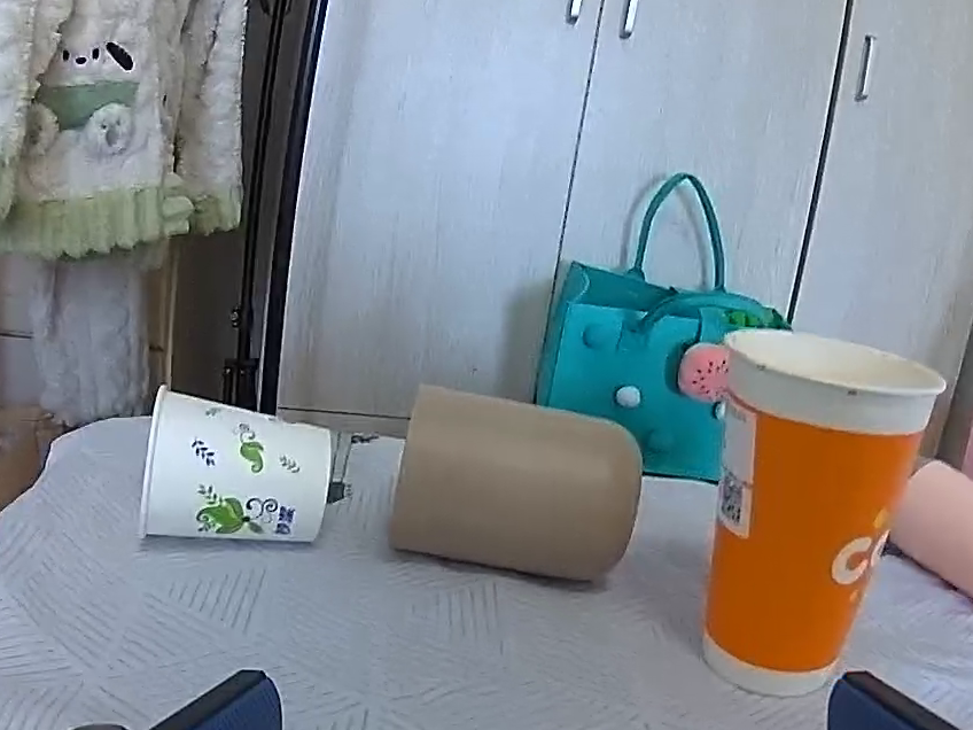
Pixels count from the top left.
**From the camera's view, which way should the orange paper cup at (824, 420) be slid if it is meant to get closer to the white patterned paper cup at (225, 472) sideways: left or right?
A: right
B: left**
B

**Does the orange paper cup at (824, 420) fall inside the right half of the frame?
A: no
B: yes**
B

